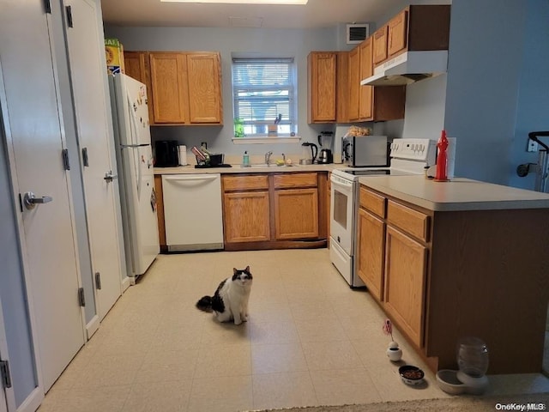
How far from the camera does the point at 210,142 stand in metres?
4.41

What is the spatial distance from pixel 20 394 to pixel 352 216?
2.27 m

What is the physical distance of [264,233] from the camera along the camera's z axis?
4027 mm

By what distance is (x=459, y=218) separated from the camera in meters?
1.70

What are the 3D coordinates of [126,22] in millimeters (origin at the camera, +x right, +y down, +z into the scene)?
(-1576, -1951, 3943)

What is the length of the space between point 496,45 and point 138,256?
3.27m

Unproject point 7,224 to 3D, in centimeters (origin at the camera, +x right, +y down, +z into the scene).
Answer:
(-111, 8, 154)

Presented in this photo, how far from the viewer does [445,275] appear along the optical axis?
174cm

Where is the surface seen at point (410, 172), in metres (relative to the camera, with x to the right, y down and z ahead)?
(1.13, -0.28, 3.08)

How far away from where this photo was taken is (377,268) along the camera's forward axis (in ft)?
8.07

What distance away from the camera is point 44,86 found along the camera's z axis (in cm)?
186

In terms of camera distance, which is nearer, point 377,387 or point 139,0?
point 377,387

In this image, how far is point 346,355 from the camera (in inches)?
80.4

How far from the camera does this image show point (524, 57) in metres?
2.79

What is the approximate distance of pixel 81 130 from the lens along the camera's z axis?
7.41 ft

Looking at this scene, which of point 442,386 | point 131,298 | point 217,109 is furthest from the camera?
point 217,109

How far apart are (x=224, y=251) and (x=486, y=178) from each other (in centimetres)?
258

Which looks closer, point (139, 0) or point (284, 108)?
point (139, 0)

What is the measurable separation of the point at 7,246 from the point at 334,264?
254 cm

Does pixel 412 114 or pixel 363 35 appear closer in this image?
pixel 412 114

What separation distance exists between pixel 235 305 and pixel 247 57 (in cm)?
313

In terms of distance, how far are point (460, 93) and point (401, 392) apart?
2.19 m

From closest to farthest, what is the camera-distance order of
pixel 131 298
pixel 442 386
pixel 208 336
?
pixel 442 386 → pixel 208 336 → pixel 131 298
